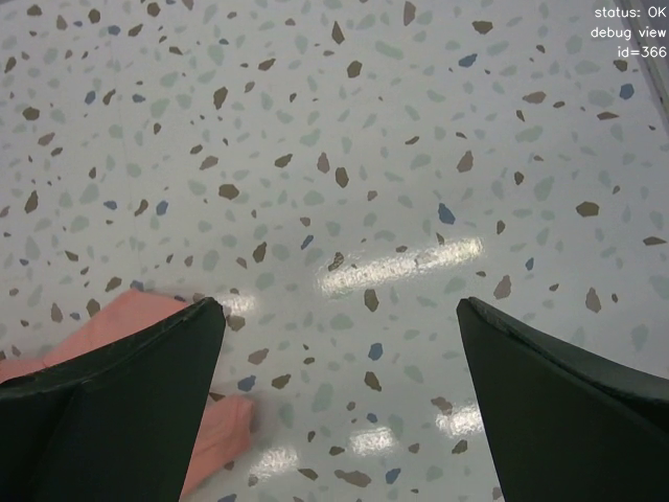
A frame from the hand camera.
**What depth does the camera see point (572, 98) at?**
Roughly 14.8 in.

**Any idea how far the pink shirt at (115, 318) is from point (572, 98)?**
Roughly 18.0 in.

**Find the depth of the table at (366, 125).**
Around 15.6 in.

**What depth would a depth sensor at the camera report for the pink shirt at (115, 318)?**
Close to 14.0 in.

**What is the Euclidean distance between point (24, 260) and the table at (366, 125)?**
roughly 14.8 in

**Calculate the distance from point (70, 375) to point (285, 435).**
It's about 12.4 in.

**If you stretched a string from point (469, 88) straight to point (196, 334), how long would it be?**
Somewhere around 14.3 in.

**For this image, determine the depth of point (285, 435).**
Somewhere near 14.3 in.

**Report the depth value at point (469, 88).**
About 15.4 in.

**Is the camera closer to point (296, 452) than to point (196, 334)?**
No.

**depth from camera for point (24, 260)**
I'd say 16.6 in.

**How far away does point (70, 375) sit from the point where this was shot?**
About 3.1 in.

